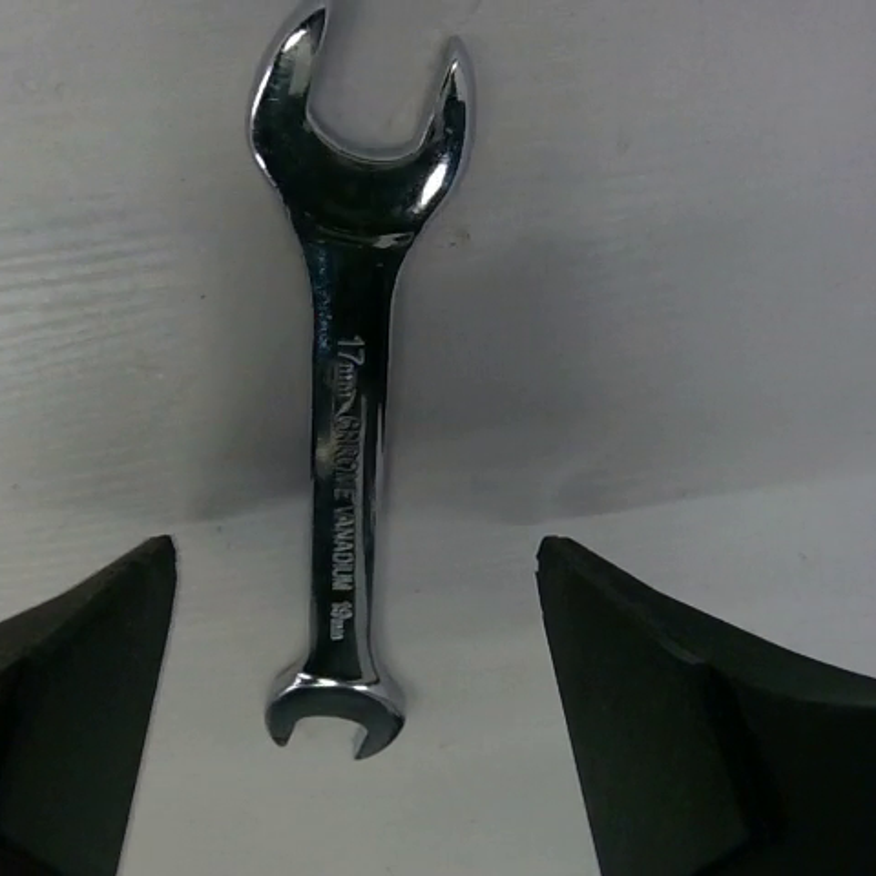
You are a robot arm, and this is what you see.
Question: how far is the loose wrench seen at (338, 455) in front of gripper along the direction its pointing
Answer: approx. 0.5 in

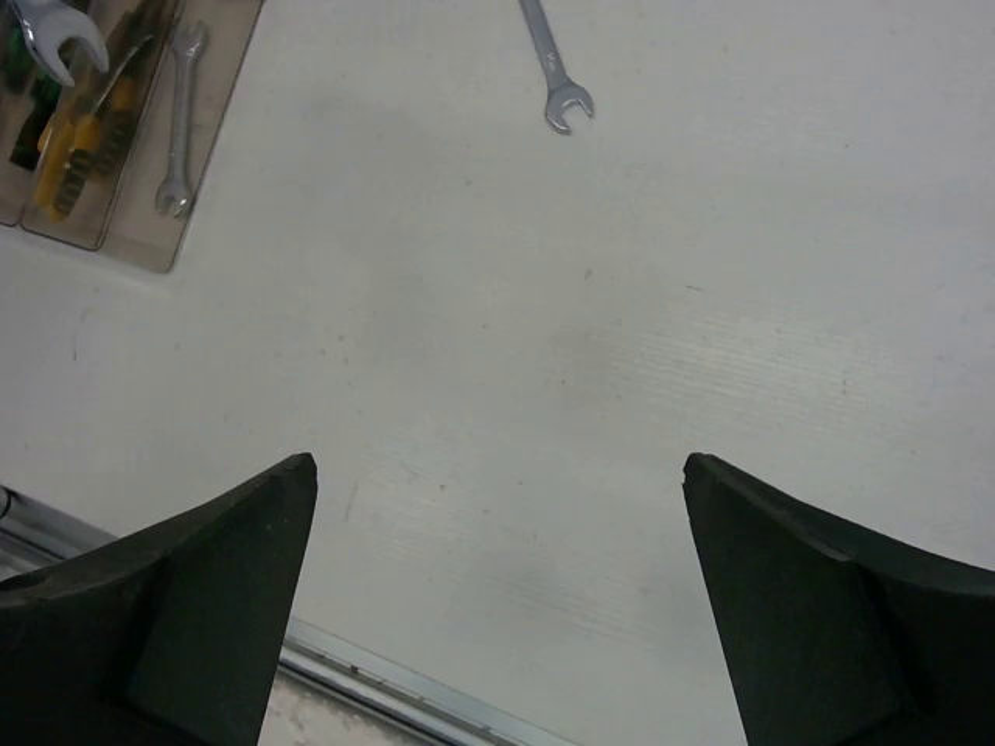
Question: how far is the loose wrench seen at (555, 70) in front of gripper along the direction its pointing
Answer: approx. 12.7 in

